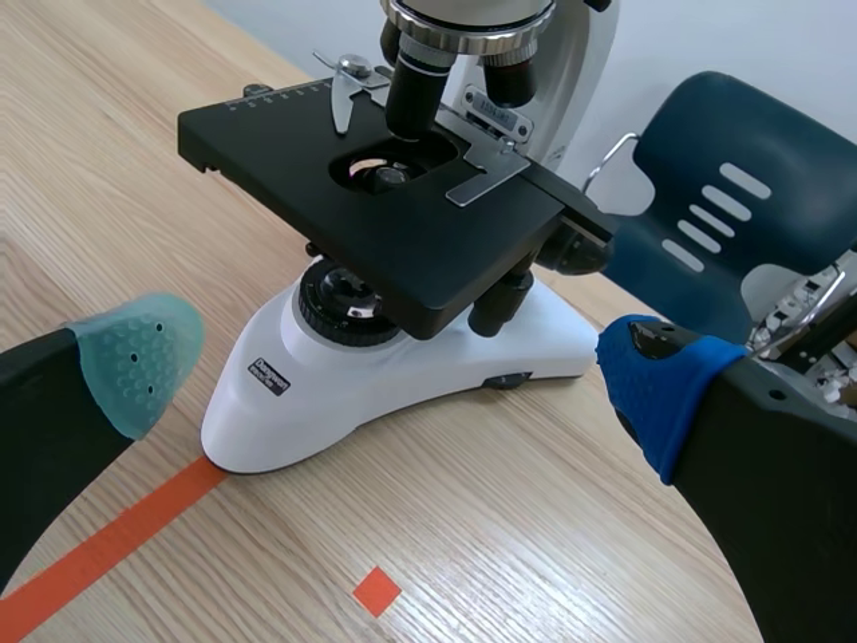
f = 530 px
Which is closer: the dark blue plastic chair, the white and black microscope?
white and black microscope
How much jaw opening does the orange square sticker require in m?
0.019
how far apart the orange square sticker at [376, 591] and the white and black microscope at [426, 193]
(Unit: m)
0.211
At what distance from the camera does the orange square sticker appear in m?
0.282
